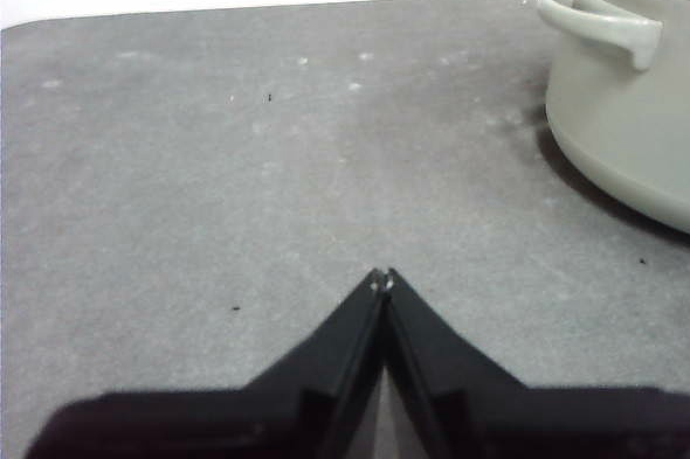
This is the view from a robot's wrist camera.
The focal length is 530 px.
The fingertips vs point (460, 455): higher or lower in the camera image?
higher
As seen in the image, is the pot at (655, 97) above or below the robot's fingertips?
above
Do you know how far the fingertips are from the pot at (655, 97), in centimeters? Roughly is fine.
around 21 centimeters
